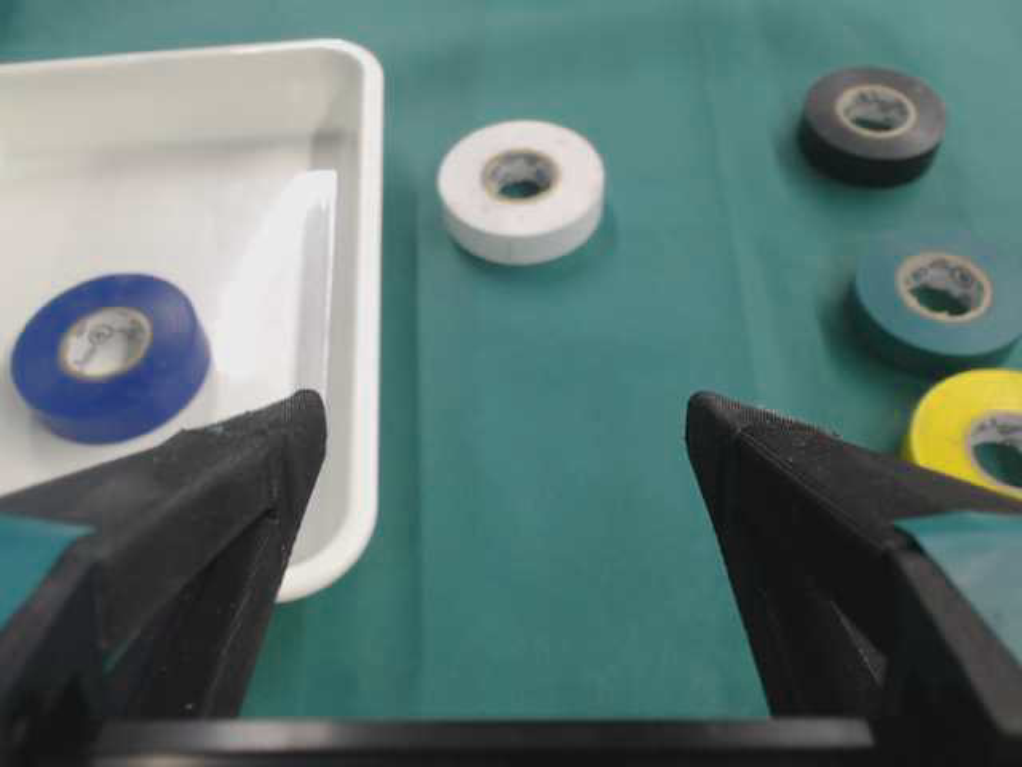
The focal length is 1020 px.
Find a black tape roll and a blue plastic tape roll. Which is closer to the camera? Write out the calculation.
Black tape roll: at (871, 131), depth: about 47.7 cm
Blue plastic tape roll: at (112, 358), depth: about 42.4 cm
Comparison: 42.4 < 47.7
Closer to the camera: blue plastic tape roll
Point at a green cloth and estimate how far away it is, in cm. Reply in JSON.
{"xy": [540, 576], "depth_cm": 37.2}
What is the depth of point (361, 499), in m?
0.345
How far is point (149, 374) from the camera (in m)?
0.405
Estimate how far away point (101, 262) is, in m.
0.472
